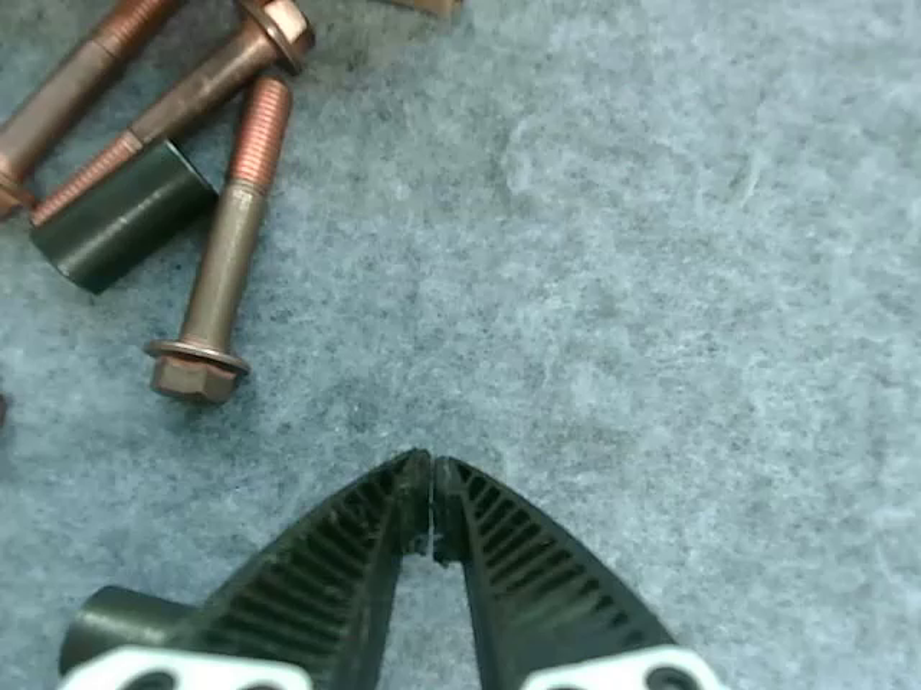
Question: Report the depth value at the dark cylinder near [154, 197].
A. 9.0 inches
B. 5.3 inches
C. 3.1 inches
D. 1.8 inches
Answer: B

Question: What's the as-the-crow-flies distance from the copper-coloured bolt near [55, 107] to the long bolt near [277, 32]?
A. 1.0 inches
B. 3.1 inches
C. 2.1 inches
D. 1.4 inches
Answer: C

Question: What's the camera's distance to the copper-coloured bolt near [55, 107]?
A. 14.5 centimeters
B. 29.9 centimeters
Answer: A

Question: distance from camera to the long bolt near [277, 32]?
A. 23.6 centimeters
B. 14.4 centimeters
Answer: B

